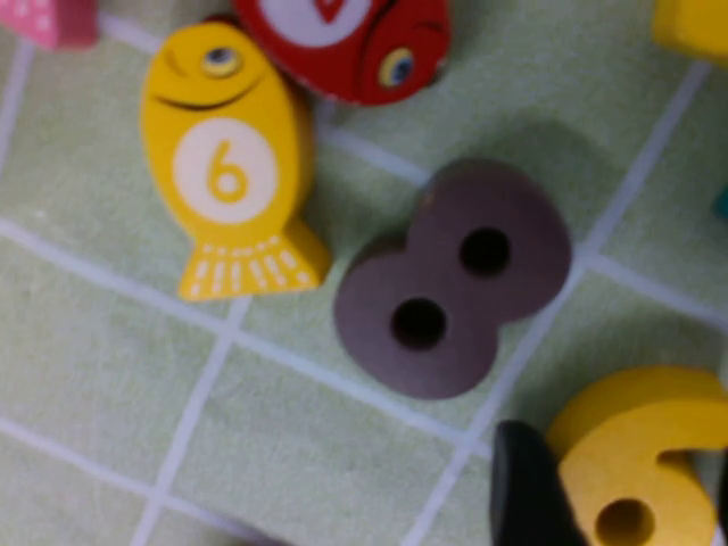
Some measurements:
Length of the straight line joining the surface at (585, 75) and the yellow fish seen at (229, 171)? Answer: 5.4 cm.
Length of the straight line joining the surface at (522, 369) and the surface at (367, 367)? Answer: 2.8 cm.
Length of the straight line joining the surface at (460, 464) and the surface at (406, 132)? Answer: 6.0 cm.
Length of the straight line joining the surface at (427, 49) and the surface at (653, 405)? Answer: 6.2 cm.
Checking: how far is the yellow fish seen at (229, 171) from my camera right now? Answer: 9.8 cm.
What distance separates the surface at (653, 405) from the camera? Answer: 10.4 cm.
